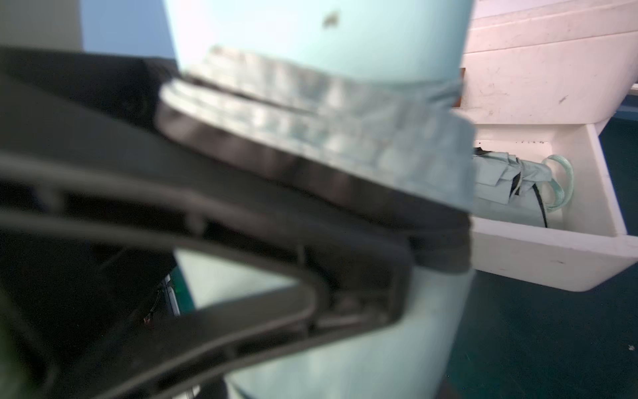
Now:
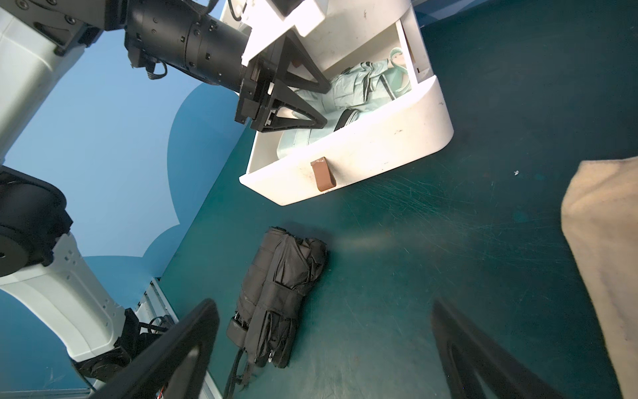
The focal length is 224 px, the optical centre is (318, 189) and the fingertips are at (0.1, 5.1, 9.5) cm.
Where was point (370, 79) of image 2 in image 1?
[522, 181]
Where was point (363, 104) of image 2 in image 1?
[504, 205]
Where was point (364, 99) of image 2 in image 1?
[508, 200]
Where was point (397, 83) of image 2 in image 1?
[547, 198]
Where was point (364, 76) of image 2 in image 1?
[515, 173]
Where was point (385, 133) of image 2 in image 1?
[543, 256]
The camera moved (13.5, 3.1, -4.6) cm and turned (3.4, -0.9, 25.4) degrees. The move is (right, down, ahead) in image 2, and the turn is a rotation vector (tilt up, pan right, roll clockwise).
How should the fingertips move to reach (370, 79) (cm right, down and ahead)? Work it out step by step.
Match in image 1: (522, 181)
Lens distortion: small
Without the rotation = (522, 181) rotated by (-3.4, 0.9, -25.4) degrees = (505, 106)
Disparity in x = 505 - 370 = 135 px
Pixels from centre = 505 - 318 = 187 px
Depth = (focal length * move right - pixels from centre * move ahead) / disparity = (224 * 13.5 - 187 * (-4.6)) / 135 = (3024 - (-860.2)) / 135 = 3884.2 / 135 = 28.8 cm
Right of the camera ~ 6.6 cm
Down from the camera ~ -13.1 cm
From the fingertips = (right, down, depth) - fingertips = (6.6, -13.1, 28.8) - (0.1, 5.1, 9.5) = (6.5, -18.2, 19.3) cm
Between the fingers? no
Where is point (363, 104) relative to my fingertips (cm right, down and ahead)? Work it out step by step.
Match in image 1: (504, 205)
Lens distortion: small
Without the rotation = (504, 205) rotated by (-3.4, 0.9, -25.4) degrees = (501, 135)
Disparity in x = 501 - 363 = 138 px
Pixels from centre = 501 - 318 = 183 px
Depth = (focal length * move right - pixels from centre * move ahead) / disparity = (224 * 13.5 - 183 * (-4.6)) / 138 = (3024 - (-841.8)) / 138 = 3865.8 / 138 = 28.0 cm
Right of the camera ~ 5.5 cm
Down from the camera ~ -9.9 cm
From the fingertips = (right, down, depth) - fingertips = (5.5, -9.9, 28.0) - (0.1, 5.1, 9.5) = (5.4, -15.0, 18.5) cm
Between the fingers? no
